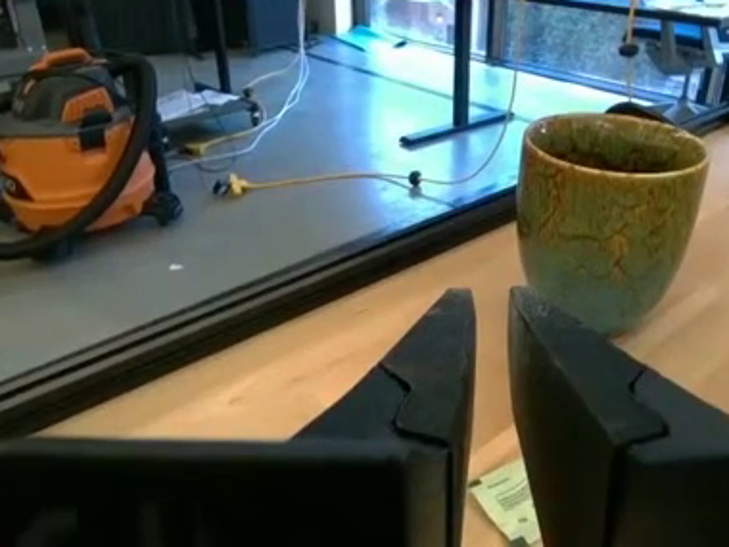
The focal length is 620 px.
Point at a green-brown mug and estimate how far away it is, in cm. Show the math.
Pixel: (578, 260)
Edges: (518, 208), (690, 237)
Size in the image = sqrt((690 - 518)**2 + (237 - 208)**2) = 174 px
Physical size ~ 9.3 cm
Distance = focal length * physical size / size in the image = 620 * 9.3 / 174 = 33.1 cm
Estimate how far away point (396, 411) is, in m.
0.063
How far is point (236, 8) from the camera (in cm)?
465.3
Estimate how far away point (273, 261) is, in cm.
220.6
